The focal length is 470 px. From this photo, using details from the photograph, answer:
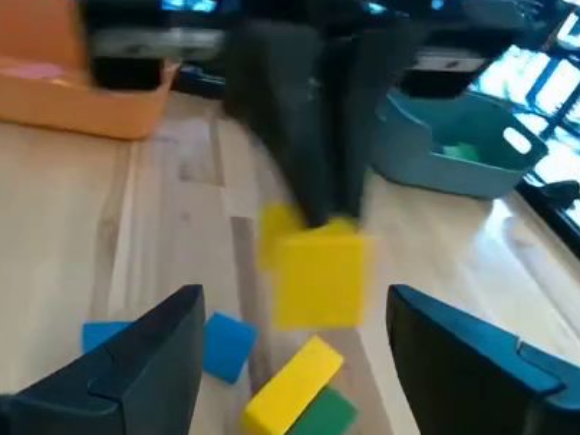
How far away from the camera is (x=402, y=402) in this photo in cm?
30.5

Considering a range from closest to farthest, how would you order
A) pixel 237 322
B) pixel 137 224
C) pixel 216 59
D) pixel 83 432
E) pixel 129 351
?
pixel 83 432 < pixel 129 351 < pixel 216 59 < pixel 237 322 < pixel 137 224

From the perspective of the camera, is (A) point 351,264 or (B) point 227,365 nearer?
(A) point 351,264

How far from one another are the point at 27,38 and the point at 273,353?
15.58 inches

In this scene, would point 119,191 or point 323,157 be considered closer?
point 323,157

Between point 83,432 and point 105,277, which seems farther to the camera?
point 105,277

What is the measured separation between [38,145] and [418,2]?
32.3 cm

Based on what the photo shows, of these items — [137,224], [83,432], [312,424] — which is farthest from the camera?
[137,224]

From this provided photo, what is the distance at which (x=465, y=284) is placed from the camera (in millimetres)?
432

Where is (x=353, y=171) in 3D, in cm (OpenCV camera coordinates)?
(2.3, -1.7, 17.5)

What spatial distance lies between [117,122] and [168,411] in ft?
1.255

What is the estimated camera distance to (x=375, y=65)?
0.181 m

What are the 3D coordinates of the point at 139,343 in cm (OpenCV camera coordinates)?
(-2.4, 2.0, 7.3)

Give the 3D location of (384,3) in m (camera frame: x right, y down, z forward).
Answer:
(0.040, -0.093, 0.206)

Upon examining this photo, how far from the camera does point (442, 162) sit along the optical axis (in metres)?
0.520

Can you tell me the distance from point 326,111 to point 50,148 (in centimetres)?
29.7

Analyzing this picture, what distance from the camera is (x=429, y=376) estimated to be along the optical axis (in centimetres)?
8.6

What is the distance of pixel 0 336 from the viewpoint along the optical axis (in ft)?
0.800

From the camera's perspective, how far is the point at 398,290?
104 millimetres

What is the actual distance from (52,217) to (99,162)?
0.083m

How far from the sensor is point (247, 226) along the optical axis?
1.293 ft

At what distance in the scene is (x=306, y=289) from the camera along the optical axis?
0.154 meters

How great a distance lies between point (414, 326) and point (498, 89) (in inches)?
162.64
